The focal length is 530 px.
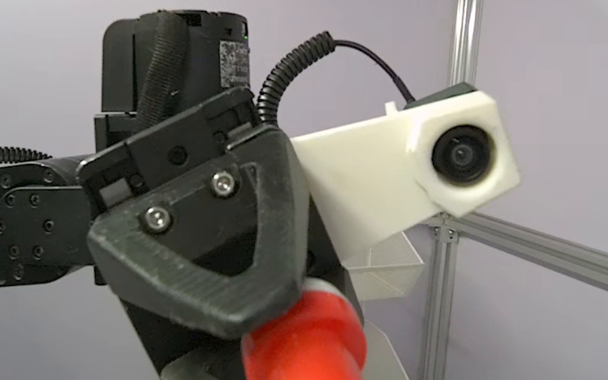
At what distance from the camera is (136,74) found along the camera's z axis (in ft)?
0.832

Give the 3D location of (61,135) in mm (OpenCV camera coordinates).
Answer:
(-309, -67, 667)

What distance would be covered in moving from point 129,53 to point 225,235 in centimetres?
13.3

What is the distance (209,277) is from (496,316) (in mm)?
814

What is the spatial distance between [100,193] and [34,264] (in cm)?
10.8

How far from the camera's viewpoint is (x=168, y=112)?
0.241m

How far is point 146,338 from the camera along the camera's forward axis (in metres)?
0.167

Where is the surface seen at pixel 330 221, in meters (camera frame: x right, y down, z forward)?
(0.010, 0.010, 0.200)

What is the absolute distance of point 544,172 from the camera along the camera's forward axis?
0.760 m

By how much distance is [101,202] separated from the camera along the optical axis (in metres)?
0.180

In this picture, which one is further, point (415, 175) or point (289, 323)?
point (415, 175)

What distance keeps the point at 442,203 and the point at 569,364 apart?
25.80 inches

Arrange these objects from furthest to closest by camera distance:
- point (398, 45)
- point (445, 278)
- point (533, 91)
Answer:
1. point (445, 278)
2. point (398, 45)
3. point (533, 91)

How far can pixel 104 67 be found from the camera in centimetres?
26.7

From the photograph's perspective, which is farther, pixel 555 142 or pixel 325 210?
pixel 555 142

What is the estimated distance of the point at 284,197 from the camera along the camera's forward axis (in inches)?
5.55

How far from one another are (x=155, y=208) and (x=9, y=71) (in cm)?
58.3

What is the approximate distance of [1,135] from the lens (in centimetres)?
64.0

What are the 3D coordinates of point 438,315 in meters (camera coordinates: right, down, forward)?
(0.238, 0.204, 0.955)

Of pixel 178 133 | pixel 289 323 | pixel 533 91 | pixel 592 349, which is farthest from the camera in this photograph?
pixel 533 91

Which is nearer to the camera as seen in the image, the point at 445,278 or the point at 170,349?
the point at 170,349

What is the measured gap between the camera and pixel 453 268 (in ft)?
3.070

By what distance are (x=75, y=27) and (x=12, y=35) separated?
0.072 meters
